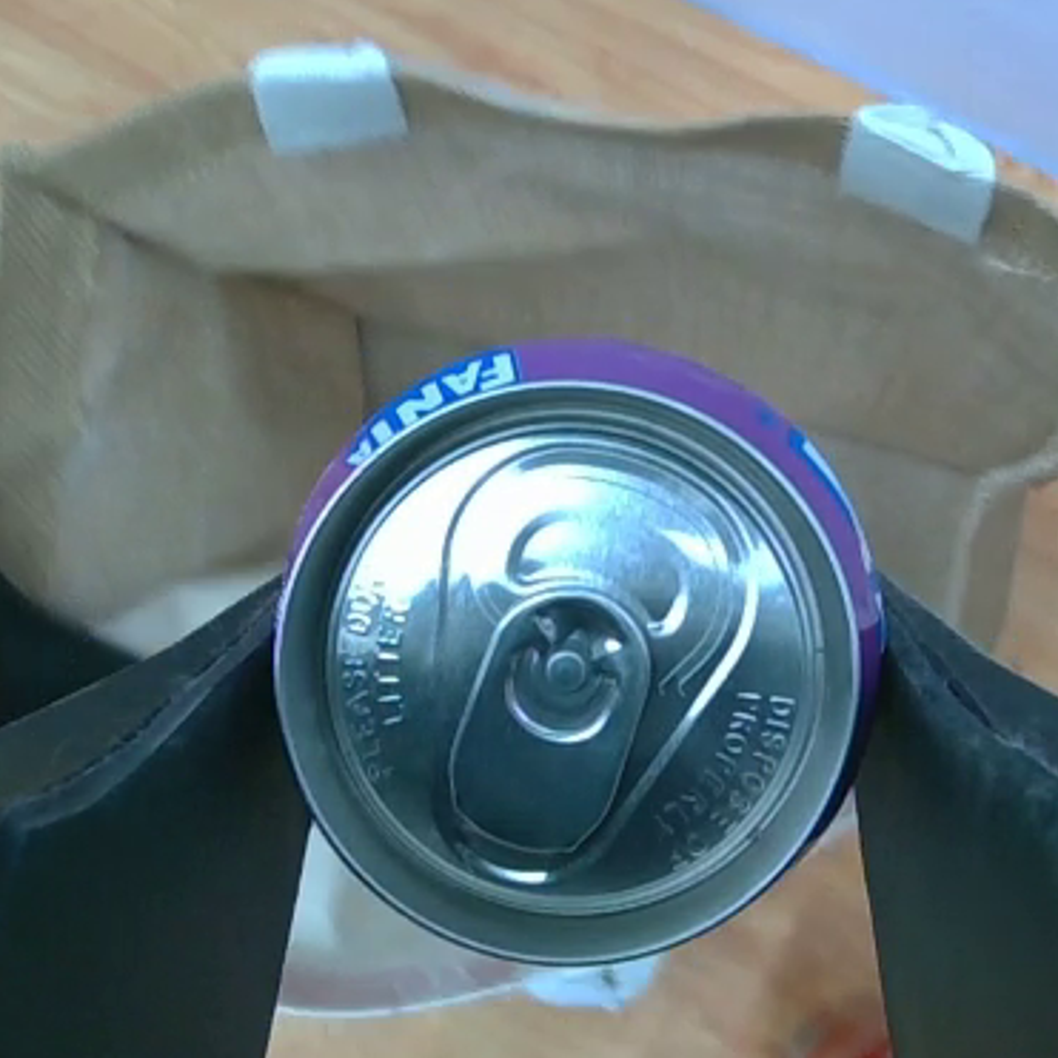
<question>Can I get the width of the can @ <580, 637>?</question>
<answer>5.9 centimeters</answer>
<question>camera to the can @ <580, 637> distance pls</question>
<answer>11.1 centimeters</answer>
